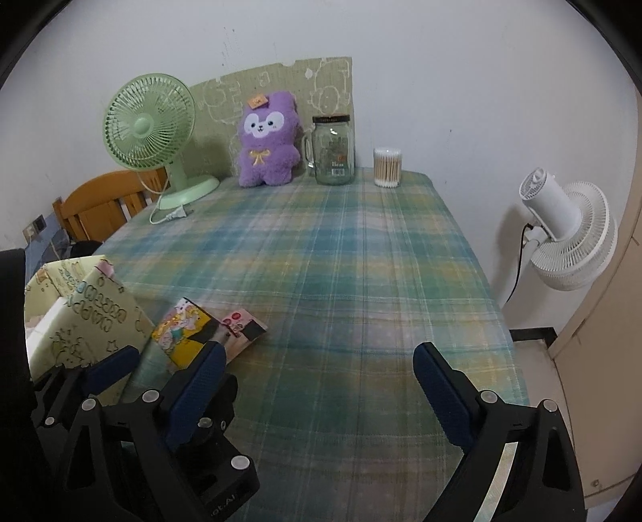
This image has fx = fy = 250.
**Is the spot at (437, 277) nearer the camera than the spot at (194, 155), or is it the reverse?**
the spot at (437, 277)

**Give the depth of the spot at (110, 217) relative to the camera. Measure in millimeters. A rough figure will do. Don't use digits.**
seven hundred four millimetres

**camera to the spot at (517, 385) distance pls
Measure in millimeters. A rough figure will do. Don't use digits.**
one hundred thirty-nine millimetres

